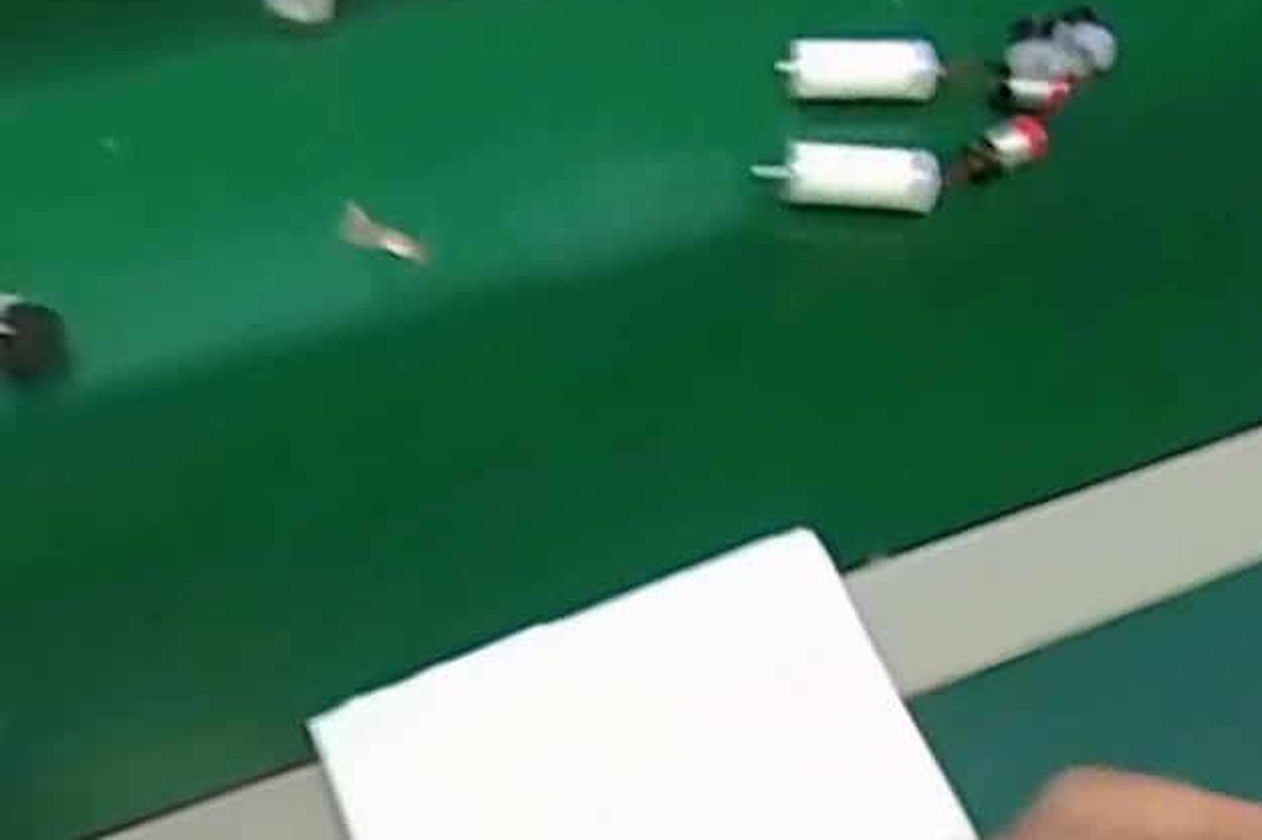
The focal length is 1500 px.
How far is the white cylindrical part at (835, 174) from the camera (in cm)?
52.3
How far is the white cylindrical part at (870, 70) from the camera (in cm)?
54.0
